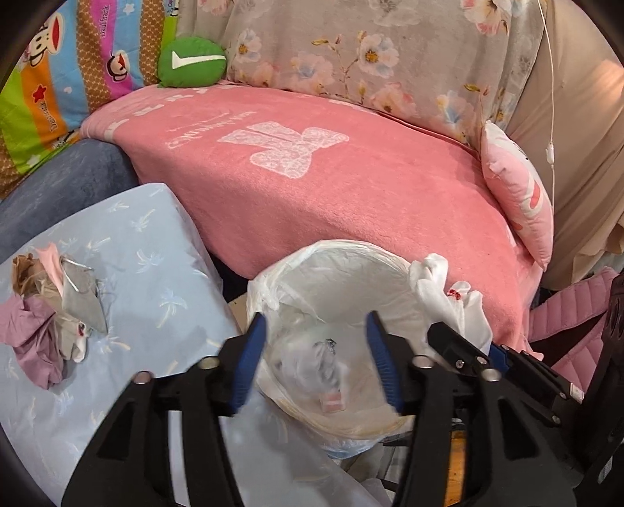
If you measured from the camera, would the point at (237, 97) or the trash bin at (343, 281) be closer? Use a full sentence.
Between the point at (237, 97) and the trash bin at (343, 281), the one more in the foreground is the trash bin at (343, 281).

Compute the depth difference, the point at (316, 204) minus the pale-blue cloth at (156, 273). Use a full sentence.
The additional distance from the camera to the point at (316, 204), beyond the pale-blue cloth at (156, 273), is 9 cm.

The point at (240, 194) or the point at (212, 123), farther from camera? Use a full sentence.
Between the point at (240, 194) and the point at (212, 123), the object deeper in the scene is the point at (212, 123).

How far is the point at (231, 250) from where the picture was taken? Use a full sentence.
The picture puts the point at (231, 250) at a depth of 46 cm.

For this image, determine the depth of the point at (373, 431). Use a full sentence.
In this image, the depth of the point at (373, 431) is roughly 17 cm.

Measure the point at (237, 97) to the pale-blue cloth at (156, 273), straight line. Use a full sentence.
Between the point at (237, 97) and the pale-blue cloth at (156, 273), the distance is 73 cm.

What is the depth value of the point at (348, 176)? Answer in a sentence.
The distance between the camera and the point at (348, 176) comes out to 41 cm.

